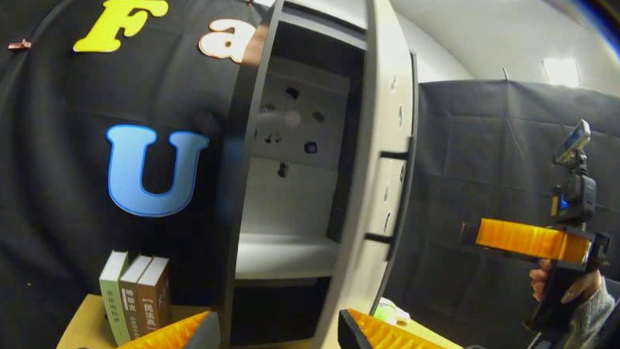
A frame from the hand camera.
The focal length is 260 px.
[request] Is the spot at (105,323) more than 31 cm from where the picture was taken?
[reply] Yep.
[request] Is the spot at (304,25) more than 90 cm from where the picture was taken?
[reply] Nope.
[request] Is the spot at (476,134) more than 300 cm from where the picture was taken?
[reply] Nope.
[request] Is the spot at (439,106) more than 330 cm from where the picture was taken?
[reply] Nope.
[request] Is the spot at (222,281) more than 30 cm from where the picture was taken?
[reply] Yep.
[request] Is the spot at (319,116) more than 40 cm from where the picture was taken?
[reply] Yep.
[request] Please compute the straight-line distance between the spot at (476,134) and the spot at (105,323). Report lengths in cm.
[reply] 185.5
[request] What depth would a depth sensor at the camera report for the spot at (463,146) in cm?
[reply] 121.7
